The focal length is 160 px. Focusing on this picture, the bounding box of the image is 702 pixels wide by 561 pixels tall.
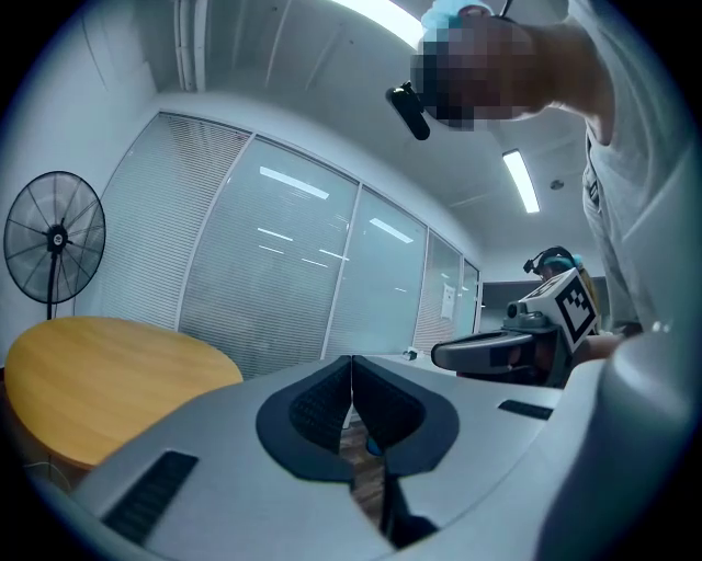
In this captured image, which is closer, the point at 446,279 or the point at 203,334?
the point at 203,334

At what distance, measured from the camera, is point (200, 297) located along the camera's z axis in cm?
85.6

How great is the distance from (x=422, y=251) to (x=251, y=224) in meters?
1.81

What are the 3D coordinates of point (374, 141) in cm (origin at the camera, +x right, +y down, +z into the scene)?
(28.6, -167.6, 166.9)

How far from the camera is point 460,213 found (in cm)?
257.8

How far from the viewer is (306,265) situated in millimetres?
1233

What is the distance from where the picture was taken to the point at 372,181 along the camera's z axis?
1.61 m

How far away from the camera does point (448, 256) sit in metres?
2.23

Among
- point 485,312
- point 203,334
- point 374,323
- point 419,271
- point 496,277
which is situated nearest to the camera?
point 203,334

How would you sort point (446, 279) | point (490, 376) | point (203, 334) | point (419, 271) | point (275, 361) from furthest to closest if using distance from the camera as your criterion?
point (446, 279)
point (419, 271)
point (275, 361)
point (203, 334)
point (490, 376)

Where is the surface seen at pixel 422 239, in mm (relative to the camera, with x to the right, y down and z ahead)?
(892, -493, 1934)

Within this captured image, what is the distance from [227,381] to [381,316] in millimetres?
1304

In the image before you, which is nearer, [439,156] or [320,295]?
[320,295]

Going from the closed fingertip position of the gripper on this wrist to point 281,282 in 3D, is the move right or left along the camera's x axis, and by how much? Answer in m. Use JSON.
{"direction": "left", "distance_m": 0.509}

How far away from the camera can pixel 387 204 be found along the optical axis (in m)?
1.68

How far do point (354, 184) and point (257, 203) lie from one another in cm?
91.6

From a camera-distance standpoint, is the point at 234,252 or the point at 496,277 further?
the point at 496,277

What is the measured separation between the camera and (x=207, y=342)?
2.828 feet

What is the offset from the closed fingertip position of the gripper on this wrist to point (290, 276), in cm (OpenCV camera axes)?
(-45.4, -7.0, 105.9)

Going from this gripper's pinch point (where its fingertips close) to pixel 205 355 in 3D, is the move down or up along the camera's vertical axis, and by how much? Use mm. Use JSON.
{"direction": "down", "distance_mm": 336}

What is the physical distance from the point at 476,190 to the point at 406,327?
2.73 m

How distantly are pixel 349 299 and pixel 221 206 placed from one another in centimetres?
121.7

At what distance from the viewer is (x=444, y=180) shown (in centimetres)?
231.5

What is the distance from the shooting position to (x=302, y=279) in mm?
1211

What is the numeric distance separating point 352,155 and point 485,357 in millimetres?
1953

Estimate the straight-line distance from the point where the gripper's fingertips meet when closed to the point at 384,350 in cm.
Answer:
162.6

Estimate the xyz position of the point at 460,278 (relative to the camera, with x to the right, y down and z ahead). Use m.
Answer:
(1.766, 0.000, 2.401)
